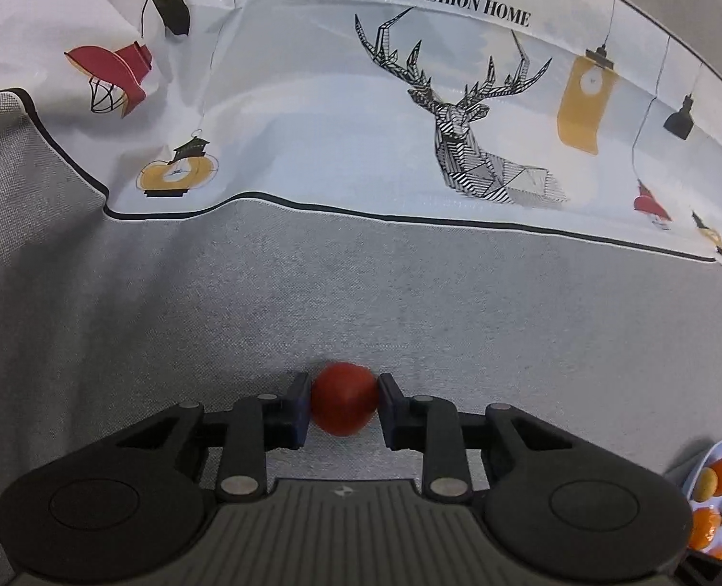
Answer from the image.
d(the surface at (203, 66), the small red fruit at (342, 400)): 29.4 centimetres
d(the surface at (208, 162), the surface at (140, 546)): 26.0 centimetres
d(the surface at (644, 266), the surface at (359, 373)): 29.8 centimetres
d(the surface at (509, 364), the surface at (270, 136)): 22.8 centimetres
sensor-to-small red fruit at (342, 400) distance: 13.9 centimetres
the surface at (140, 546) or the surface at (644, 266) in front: the surface at (140, 546)
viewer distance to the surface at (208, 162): 24.0 centimetres
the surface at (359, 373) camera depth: 14.7 centimetres
